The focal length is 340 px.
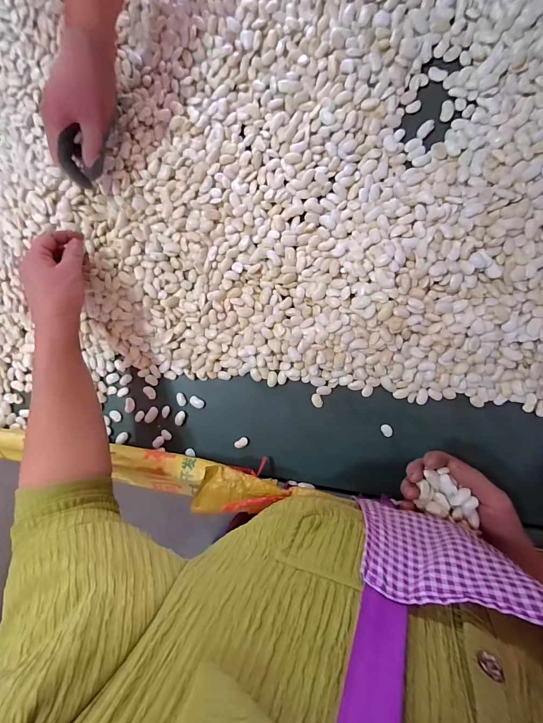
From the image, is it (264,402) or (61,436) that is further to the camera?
(264,402)

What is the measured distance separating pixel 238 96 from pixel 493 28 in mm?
292

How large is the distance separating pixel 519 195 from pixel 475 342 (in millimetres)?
157

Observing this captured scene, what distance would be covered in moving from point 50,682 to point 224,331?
34.6cm

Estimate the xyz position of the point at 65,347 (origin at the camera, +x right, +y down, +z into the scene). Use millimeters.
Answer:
(-219, -15, 363)

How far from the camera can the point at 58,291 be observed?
36.8 cm

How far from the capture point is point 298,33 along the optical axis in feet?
1.347

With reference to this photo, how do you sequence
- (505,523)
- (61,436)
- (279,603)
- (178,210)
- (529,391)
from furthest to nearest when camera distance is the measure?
(178,210) > (529,391) > (61,436) > (505,523) > (279,603)

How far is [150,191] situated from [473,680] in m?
0.545

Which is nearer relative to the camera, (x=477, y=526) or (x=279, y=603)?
(x=279, y=603)

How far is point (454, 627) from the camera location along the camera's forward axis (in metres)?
0.206

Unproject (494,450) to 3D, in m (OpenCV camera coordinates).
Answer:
(0.263, 0.105, 0.401)

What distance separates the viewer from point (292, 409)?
17.33 inches

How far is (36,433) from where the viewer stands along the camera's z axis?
343 millimetres

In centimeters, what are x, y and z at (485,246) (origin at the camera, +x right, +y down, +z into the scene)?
(22.7, -12.2, 36.2)

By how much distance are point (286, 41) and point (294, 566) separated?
0.562 m

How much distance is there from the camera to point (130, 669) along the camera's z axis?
0.166 meters

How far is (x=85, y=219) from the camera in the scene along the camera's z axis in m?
0.463

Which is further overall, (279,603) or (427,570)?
(427,570)

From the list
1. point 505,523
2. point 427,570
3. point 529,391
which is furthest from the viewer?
point 529,391

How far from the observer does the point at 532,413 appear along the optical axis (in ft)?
1.278

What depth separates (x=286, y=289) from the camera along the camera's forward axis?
43.1 cm

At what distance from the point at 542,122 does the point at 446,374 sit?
10.89 inches
